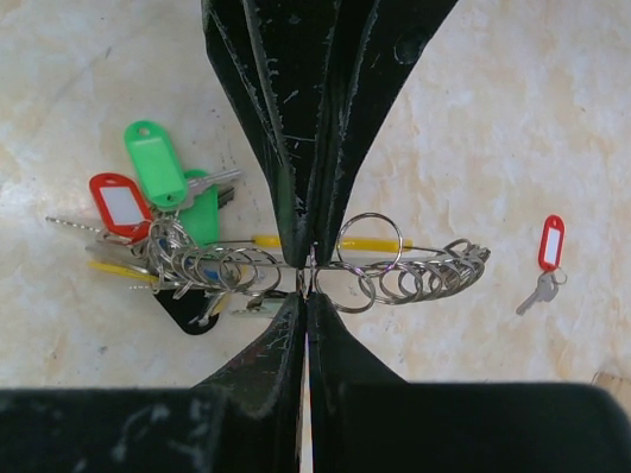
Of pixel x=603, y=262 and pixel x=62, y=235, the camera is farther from pixel x=603, y=262.
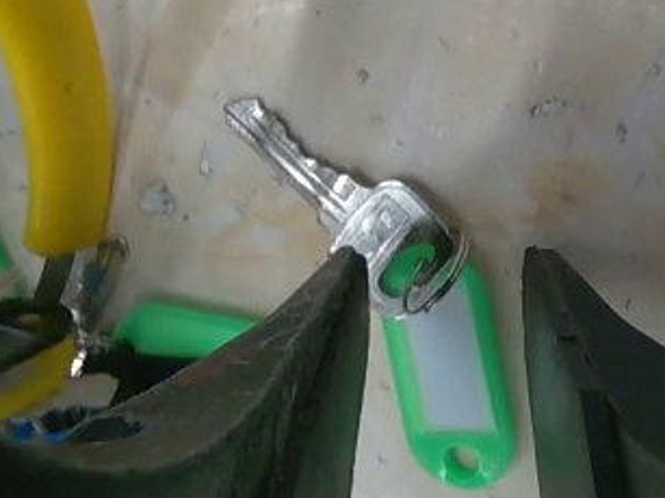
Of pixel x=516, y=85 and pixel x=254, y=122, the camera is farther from pixel x=254, y=122.
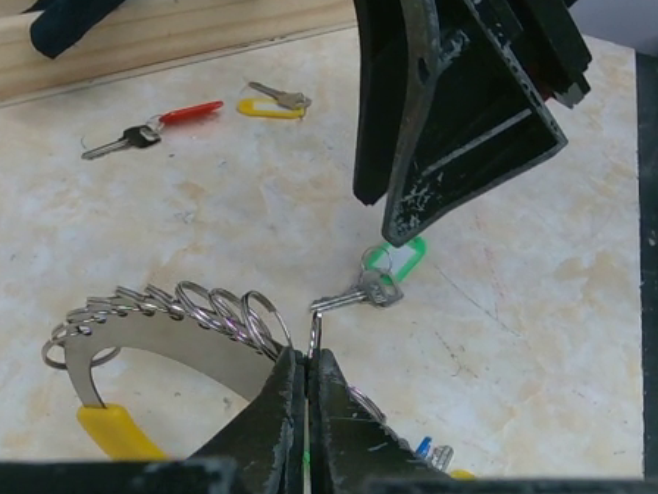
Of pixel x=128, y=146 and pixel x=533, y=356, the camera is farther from pixel x=128, y=146.
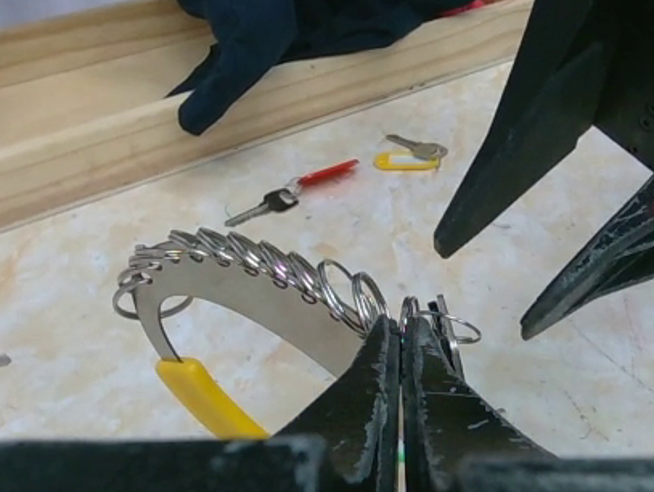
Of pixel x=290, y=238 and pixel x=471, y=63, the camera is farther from pixel x=471, y=63.
